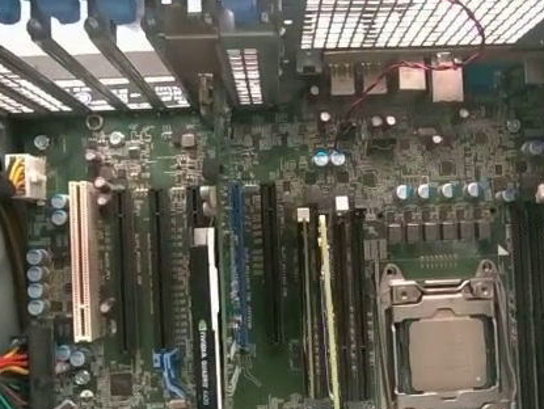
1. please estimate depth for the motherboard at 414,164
It's roughly 29.7 cm from the lens.
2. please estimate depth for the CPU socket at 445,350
It's roughly 28.2 cm from the lens.
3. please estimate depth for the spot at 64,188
It's roughly 29.8 cm from the lens.
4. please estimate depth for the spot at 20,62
It's roughly 21.6 cm from the lens.
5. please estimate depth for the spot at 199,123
It's roughly 30.1 cm from the lens.
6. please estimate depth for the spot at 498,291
It's roughly 28.8 cm from the lens.
